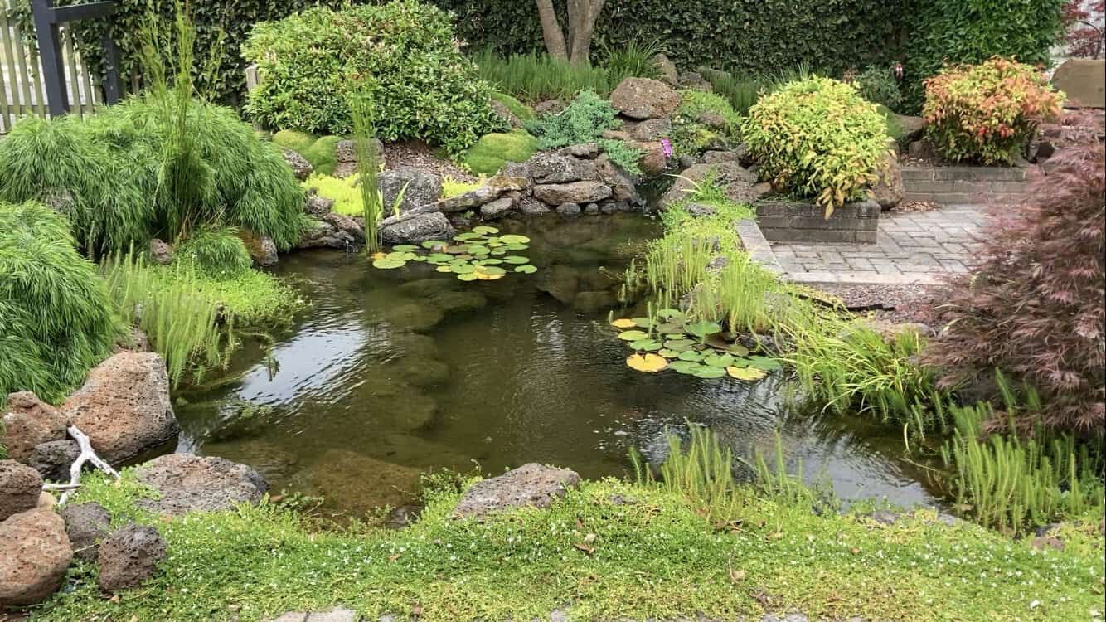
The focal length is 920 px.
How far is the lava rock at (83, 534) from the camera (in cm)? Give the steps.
Endpoints: (85, 502), (85, 559)
Real span ≈ 19.8 cm
Span in pixels = 559 − 502 = 57 px
Depth = focal length × real span ÷ span in pixels = 920 × 19.8 ÷ 57 = 319.6 cm
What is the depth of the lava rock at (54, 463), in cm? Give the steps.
Endpoints: (30, 456), (77, 456)
Real span ≈ 19.4 cm
Span in pixels = 77 − 30 = 47 px
Depth = focal length × real span ÷ span in pixels = 920 × 19.4 ÷ 47 = 379.7 cm
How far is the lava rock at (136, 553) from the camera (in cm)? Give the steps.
Endpoints: (131, 523), (131, 588)
Real span ≈ 21.2 cm
Span in pixels = 588 − 523 = 65 px
Depth = focal length × real span ÷ span in pixels = 920 × 21.2 ÷ 65 = 300.1 cm
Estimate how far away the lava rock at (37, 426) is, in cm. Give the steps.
Endpoints: (28, 391), (28, 463)
Real span ≈ 29.5 cm
Span in pixels = 463 − 391 = 72 px
Depth = focal length × real span ÷ span in pixels = 920 × 29.5 ÷ 72 = 376.9 cm
